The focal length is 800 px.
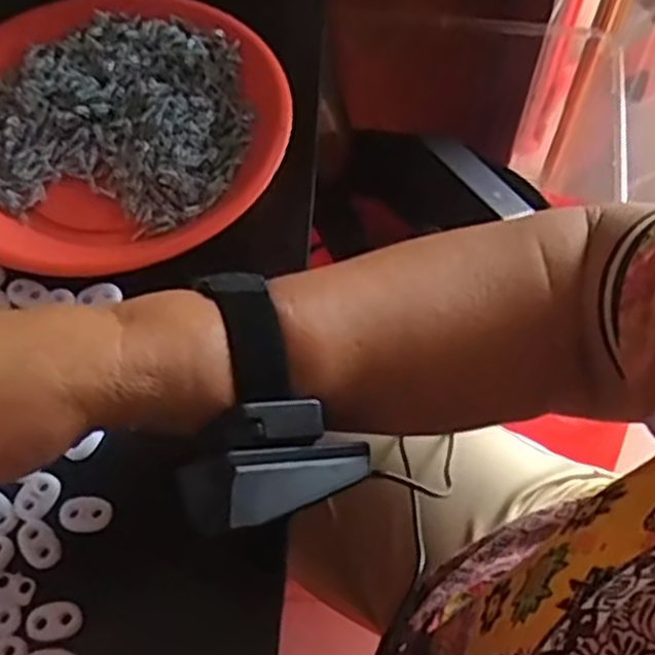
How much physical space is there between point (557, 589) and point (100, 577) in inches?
7.44

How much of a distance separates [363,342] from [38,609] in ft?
0.564

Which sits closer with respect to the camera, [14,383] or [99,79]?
[14,383]

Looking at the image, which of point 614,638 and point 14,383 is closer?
point 614,638

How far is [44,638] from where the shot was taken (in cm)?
30.6

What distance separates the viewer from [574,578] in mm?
228

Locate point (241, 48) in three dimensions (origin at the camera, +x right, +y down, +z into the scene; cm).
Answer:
(-4.8, -15.1, 45.8)

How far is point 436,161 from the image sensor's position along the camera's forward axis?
0.737 metres

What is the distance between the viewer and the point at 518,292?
1.032ft

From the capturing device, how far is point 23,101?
1.476 ft

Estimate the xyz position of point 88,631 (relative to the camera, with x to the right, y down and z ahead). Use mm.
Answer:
(-97, 124, 310)

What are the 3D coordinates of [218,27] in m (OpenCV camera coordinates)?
(-0.061, -0.165, 0.467)

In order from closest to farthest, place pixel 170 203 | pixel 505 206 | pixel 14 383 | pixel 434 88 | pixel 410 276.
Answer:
pixel 14 383 → pixel 410 276 → pixel 170 203 → pixel 505 206 → pixel 434 88

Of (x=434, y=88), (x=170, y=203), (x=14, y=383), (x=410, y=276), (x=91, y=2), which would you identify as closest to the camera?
(x=14, y=383)

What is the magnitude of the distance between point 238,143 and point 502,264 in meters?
0.181

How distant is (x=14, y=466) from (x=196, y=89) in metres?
0.274

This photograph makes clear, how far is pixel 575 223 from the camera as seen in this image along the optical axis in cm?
33.1

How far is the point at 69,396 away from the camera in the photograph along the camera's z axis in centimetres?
25.3

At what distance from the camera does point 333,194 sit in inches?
31.34

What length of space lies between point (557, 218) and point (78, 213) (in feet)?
0.798

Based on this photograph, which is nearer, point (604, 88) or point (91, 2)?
point (91, 2)

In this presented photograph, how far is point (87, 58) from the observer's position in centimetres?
46.6

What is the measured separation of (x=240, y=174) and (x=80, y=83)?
10.9 centimetres
